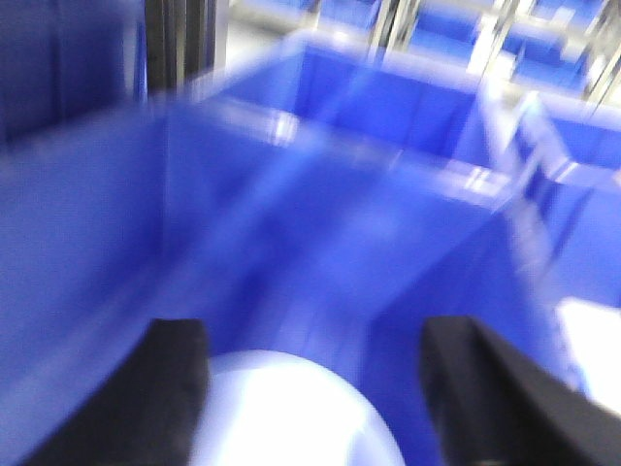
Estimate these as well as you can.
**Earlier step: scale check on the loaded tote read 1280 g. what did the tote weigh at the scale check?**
1280 g

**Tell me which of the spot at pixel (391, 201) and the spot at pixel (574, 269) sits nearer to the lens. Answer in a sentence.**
Of the spot at pixel (391, 201) and the spot at pixel (574, 269), the shallower in depth is the spot at pixel (391, 201).

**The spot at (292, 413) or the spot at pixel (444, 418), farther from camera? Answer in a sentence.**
Between the spot at (292, 413) and the spot at pixel (444, 418), the more distant from the lens is the spot at (292, 413).

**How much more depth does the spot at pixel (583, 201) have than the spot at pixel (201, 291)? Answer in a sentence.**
How much farther the spot at pixel (583, 201) is than the spot at pixel (201, 291) from the camera: 73 mm.

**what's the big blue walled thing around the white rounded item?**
It looks like an open blue bin or box.

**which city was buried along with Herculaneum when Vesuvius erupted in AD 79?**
Pompeii was buried in the same eruption.

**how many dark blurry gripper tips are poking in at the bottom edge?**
Two

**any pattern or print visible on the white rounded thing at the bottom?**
No, the part in view looks plain white and smooth.

